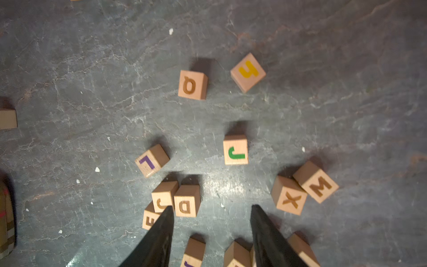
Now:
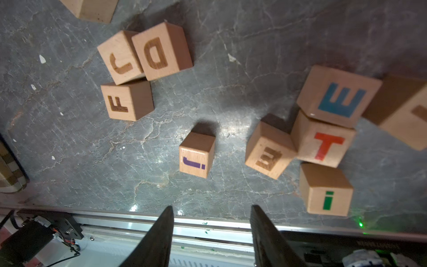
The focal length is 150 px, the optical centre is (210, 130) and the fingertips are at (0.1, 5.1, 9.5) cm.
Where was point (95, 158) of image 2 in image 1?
[105, 239]
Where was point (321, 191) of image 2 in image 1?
out of view
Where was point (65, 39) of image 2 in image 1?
[122, 166]
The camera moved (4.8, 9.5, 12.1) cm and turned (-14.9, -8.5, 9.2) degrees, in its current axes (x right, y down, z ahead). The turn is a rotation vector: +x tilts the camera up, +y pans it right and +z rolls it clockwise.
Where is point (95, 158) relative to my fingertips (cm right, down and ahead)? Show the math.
Match in image 1: (105, 239)
Lens distortion: small
Without the rotation = (105, 239) rotated by (14.9, 8.5, -9.2) degrees = (158, 193)
Shift in x = 158 - 95 = 63 px
Pixels from centre = 158 - 210 = -52 px
Depth = (focal length * move right - pixels from centre * move ahead) / shift = (150 * 4.8 - (-52) * 12.1) / 63 = (720 - (-629.2)) / 63 = 1349.2 / 63 = 21.4 cm
Right of the camera: about -16.5 cm
Down from the camera: about 3.7 cm
From the fingertips = (right, down, depth) - fingertips = (-16.5, 3.7, 21.4) - (0.1, 5.1, 9.5) = (-16.6, -1.4, 11.9) cm
Between the fingers? no
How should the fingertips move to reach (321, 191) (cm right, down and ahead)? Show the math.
Match in image 1: out of view, so can't triangulate
Depth: about 12.2 cm
Right of the camera: about 9.0 cm
Down from the camera: about 4.6 cm
From the fingertips = (right, down, depth) - fingertips = (9.0, 4.6, 12.2) - (0.1, 5.1, 9.5) = (8.9, -0.5, 2.7) cm
Between the fingers? no
